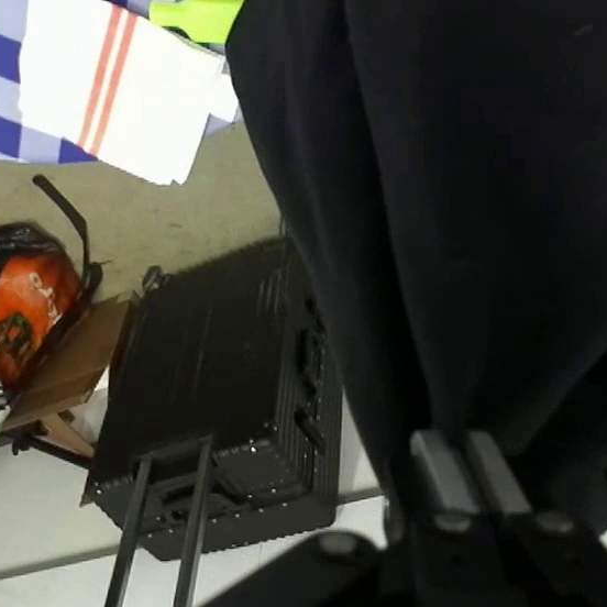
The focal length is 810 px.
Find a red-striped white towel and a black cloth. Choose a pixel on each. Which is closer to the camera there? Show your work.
Red-striped white towel: at (119, 84), depth ≈ 73.8 cm
Black cloth: at (509, 144), depth ≈ 19.8 cm
Compare the depths: 19.8 < 73.8
Answer: black cloth
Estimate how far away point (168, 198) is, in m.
1.67
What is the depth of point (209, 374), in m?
1.48
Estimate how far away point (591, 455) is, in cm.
20.9
